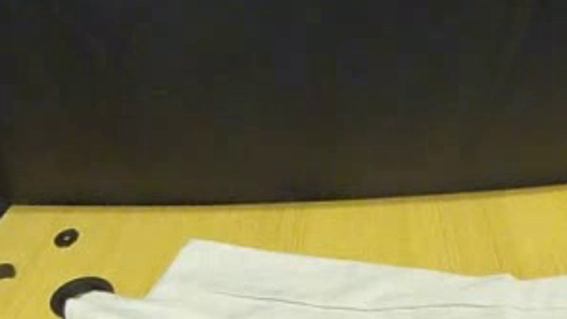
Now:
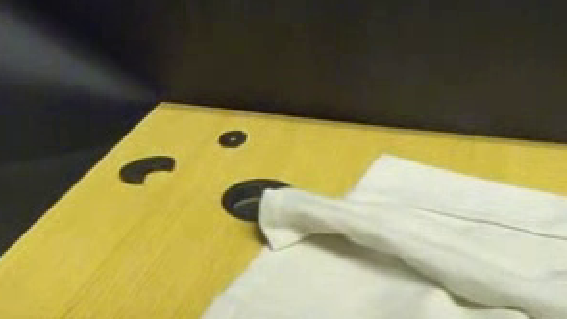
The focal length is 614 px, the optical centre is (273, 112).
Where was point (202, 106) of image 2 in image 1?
[45, 206]
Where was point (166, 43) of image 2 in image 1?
out of view
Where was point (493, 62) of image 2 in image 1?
[265, 146]
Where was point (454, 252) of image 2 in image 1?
out of view
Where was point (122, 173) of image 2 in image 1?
out of view
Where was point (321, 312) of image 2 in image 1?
out of view
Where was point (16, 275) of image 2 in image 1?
out of view
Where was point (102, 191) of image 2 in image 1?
out of view
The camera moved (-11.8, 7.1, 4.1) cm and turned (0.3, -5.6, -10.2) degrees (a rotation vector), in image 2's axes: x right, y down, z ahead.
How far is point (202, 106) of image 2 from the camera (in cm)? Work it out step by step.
In image 1: (45, 206)
Lens distortion: too large to triangulate
Estimated depth ≈ 51.9 cm
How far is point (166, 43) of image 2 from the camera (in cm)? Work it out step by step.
In image 1: out of view, so can't triangulate
Estimated depth ≈ 45.8 cm
